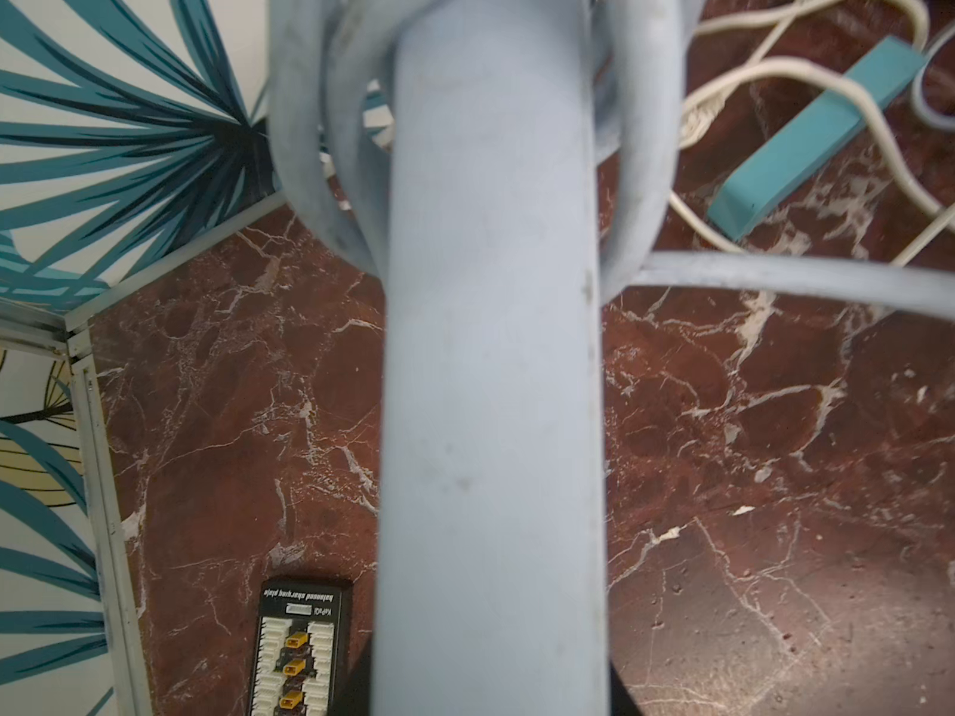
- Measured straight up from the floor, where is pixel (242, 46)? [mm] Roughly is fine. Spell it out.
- One hundred four millimetres
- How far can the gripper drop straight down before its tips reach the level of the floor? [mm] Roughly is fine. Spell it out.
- Two hundred eighteen millimetres
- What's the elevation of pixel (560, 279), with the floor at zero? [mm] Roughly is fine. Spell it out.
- Two hundred seventy-one millimetres
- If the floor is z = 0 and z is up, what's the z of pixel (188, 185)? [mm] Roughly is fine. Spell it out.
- Thirty-four millimetres
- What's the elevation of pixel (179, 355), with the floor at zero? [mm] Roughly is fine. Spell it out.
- Zero millimetres
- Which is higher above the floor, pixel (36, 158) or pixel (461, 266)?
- Pixel (461, 266)
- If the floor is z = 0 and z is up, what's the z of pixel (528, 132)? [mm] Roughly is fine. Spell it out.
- Two hundred seventy-three millimetres
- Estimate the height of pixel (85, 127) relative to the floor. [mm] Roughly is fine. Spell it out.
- One hundred eleven millimetres
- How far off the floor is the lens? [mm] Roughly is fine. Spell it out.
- Three hundred twenty-one millimetres
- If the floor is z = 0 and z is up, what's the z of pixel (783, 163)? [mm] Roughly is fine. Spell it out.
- Fifty millimetres
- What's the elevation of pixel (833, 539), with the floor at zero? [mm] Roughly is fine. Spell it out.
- Zero millimetres
